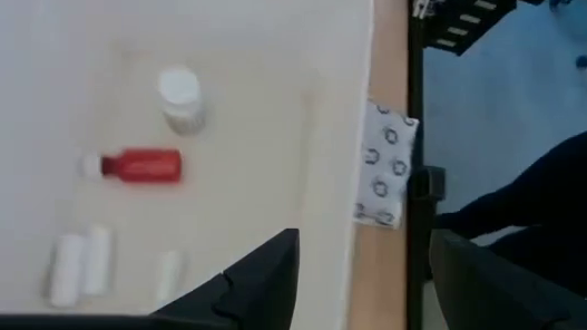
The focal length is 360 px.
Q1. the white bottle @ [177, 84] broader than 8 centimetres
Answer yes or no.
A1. no

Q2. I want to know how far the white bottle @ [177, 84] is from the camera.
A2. 403 millimetres

